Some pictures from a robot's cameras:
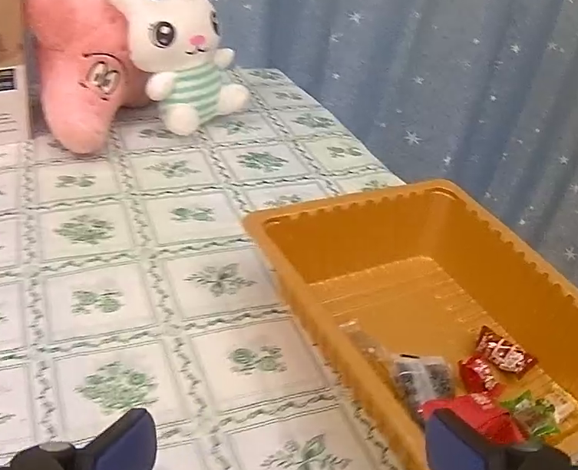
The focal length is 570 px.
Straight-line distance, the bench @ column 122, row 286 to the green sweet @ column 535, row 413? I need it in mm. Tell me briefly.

Estimated: 326 millimeters.

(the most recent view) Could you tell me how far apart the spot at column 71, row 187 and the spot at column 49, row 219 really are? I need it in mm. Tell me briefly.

That's roughly 58 millimeters.

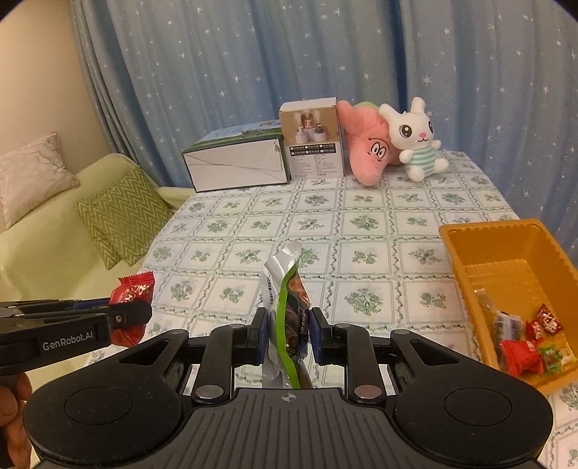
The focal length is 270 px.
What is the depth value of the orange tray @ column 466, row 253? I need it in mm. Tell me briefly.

Its depth is about 348 millimeters.

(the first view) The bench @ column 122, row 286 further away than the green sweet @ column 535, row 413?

Yes

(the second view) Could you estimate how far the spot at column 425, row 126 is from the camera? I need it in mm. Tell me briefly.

It's roughly 500 millimeters from the lens.

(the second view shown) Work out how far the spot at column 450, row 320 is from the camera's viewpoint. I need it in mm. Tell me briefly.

That's 301 millimeters.

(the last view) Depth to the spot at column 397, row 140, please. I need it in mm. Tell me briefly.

It's about 527 millimeters away.

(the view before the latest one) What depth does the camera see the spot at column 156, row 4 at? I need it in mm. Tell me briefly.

The camera is 589 millimeters from the spot at column 156, row 4.

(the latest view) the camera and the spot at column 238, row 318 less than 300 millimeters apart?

No

